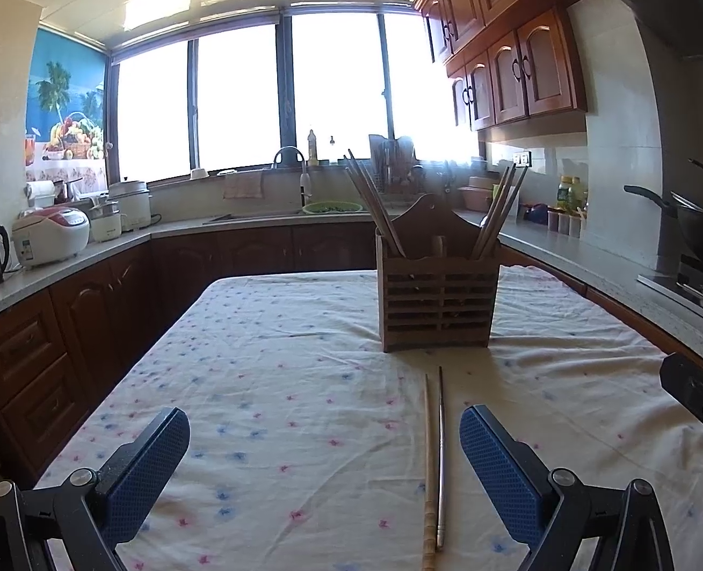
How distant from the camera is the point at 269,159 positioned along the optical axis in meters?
2.018

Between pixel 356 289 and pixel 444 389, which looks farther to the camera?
pixel 356 289

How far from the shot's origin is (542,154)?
1.415 m

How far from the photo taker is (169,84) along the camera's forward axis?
176.6 cm

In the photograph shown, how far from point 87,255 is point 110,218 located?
1.470 ft

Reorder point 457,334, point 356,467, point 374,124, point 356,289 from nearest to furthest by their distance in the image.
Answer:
point 356,467 < point 457,334 < point 356,289 < point 374,124

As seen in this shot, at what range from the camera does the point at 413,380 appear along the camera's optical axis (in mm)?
333

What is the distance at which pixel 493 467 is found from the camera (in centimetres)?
8.2

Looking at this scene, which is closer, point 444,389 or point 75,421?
point 444,389

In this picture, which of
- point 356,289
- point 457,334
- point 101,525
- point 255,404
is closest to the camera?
point 101,525

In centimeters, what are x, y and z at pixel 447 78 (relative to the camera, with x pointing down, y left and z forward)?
(-134.6, -64.4, 179.2)

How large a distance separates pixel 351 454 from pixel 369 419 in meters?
0.046

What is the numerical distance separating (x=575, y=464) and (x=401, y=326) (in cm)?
25.0

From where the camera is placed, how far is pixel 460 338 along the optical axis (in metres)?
0.396

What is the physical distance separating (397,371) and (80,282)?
1.120 meters

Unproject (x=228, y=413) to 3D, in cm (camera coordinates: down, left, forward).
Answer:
(11.8, 11.3, 27.6)

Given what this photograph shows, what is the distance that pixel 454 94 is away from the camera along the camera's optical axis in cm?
175.4

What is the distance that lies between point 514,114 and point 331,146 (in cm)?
113.8

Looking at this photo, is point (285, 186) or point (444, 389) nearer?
point (444, 389)

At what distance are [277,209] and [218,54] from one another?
1268 mm

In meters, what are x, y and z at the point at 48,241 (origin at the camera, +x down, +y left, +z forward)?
(-0.189, 1.073, 0.809)

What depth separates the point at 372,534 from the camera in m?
0.162

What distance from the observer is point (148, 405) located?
0.904 feet
